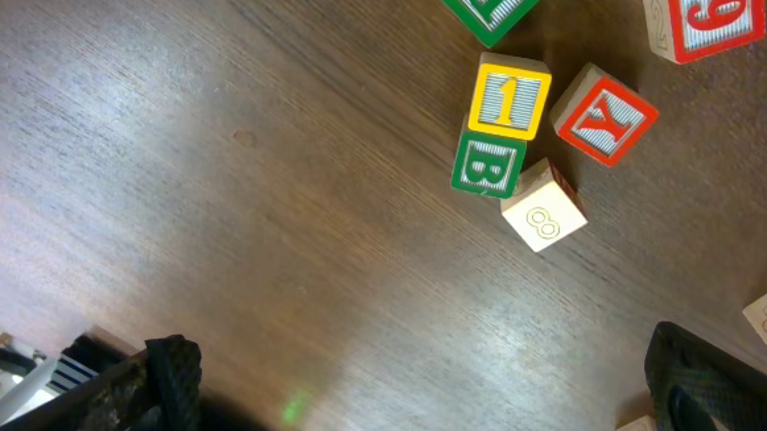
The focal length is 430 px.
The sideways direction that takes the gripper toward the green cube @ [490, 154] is right.
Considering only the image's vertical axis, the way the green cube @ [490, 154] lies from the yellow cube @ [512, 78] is down.
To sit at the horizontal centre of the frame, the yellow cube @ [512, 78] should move left.
